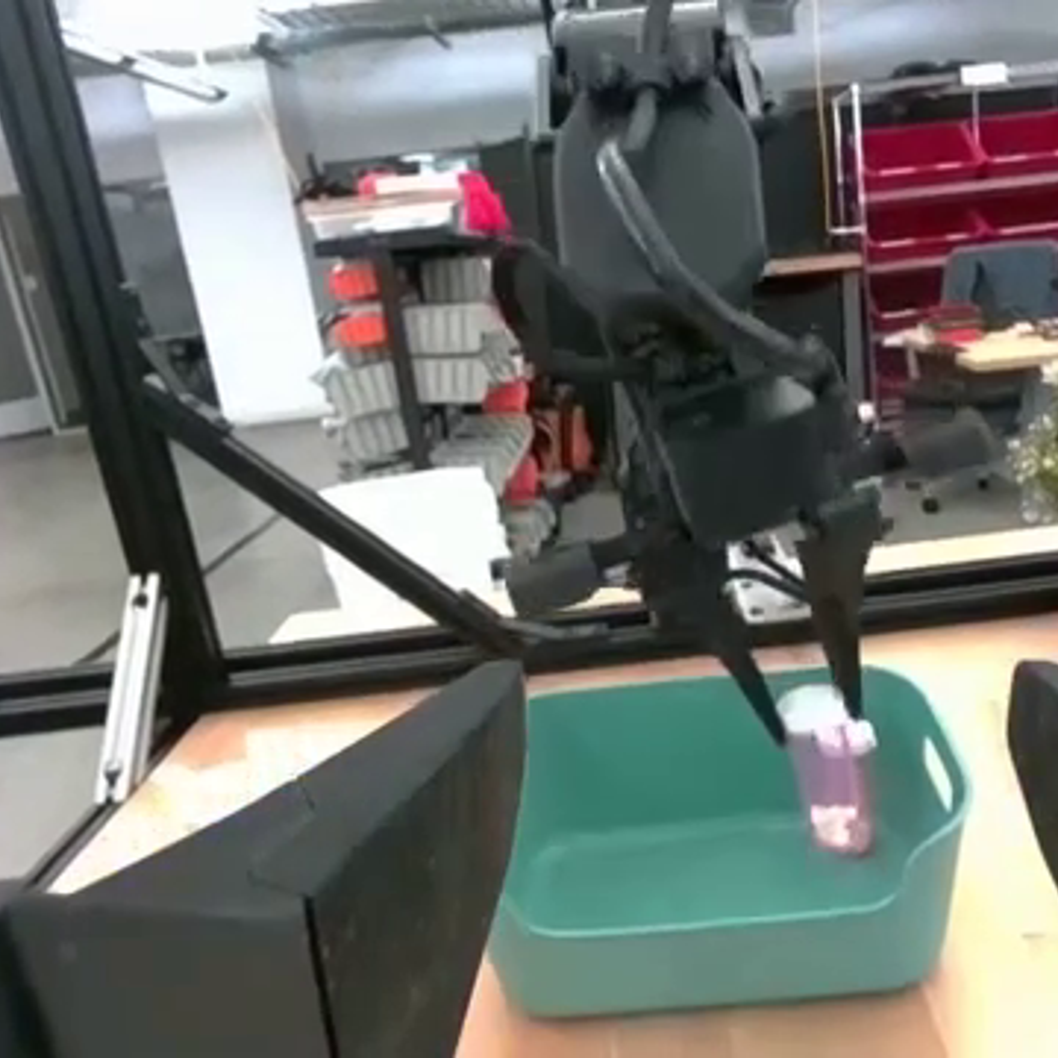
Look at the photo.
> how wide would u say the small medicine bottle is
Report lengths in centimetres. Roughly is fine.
3 centimetres
